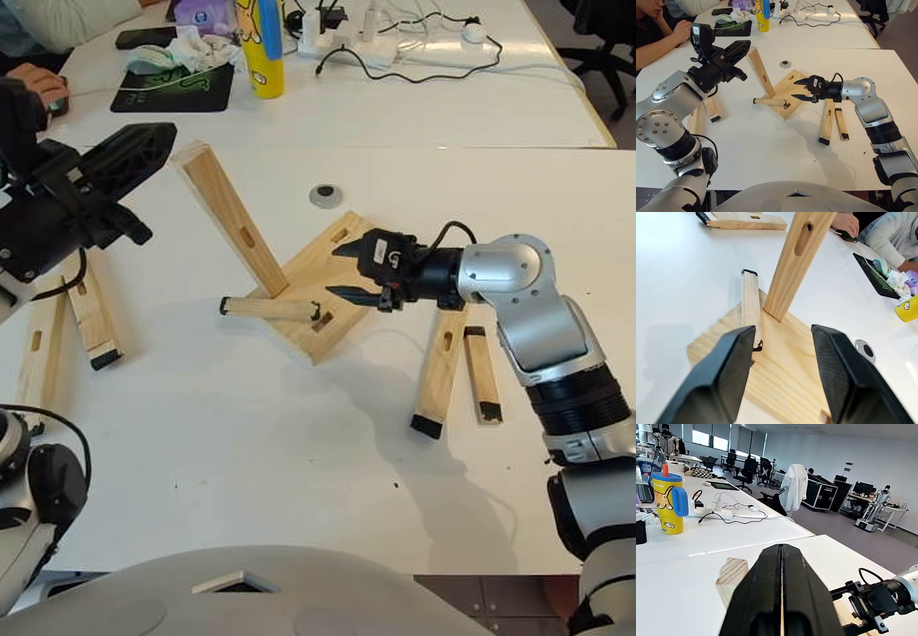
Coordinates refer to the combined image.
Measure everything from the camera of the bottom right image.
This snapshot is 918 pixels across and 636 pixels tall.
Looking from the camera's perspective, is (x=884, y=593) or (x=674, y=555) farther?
(x=674, y=555)

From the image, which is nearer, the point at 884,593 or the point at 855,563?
the point at 884,593

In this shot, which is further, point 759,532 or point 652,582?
point 759,532

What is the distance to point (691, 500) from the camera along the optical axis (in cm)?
73.0

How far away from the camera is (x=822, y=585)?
0.062m

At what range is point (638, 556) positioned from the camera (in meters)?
0.428

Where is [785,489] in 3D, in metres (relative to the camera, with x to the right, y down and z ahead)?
(0.128, -0.563, 2.094)

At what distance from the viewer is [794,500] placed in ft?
6.906

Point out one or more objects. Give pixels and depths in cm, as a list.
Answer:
- yellow cup [668,503]: 51.1 cm

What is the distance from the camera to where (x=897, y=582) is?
24.0 cm

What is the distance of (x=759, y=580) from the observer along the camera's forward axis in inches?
2.56

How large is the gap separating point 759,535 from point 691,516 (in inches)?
13.35

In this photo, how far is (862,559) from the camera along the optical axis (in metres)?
0.716

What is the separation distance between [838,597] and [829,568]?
35.2 centimetres

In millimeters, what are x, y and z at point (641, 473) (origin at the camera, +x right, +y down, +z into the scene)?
(-920, -377, 1030)

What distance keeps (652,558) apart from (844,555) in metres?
0.754

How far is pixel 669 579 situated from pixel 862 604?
436 mm

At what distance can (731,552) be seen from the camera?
538 mm
